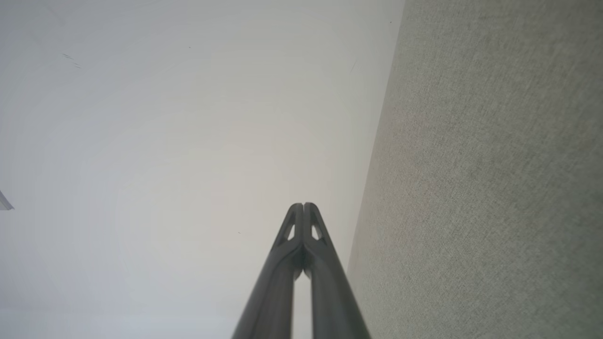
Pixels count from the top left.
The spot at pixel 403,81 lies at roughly 28.1cm from the camera.
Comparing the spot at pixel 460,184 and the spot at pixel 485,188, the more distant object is the spot at pixel 460,184.
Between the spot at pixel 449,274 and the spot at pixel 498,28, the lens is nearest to the spot at pixel 498,28.
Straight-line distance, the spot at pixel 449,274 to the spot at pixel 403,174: 11.5cm.
